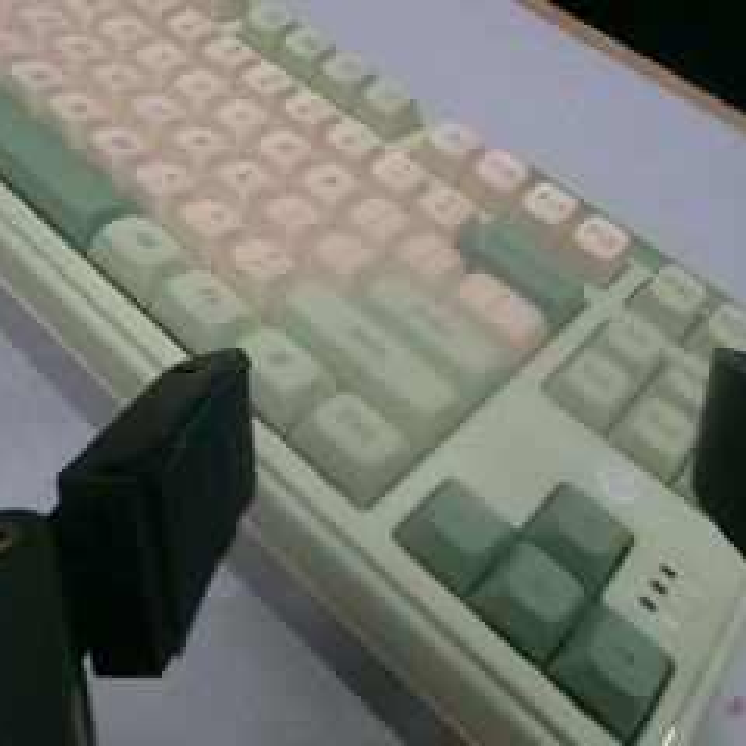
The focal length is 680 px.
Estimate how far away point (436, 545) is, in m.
0.13
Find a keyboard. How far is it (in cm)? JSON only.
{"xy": [209, 188], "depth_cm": 18.5}
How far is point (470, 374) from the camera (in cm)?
15.9
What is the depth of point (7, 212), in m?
0.17
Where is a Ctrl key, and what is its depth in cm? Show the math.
Position in the image: (352, 442)
Endpoints: (315, 408), (390, 483)
Apparent span = √((390 - 315)² + (483 - 408)²) = 106 px
Actual span ≈ 2.2 cm
Distance from the camera = focal length × actual span / apparent span = 680 × 2.2 / 106 = 14.1 cm
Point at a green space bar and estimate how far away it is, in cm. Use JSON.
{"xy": [66, 194], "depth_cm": 16.5}
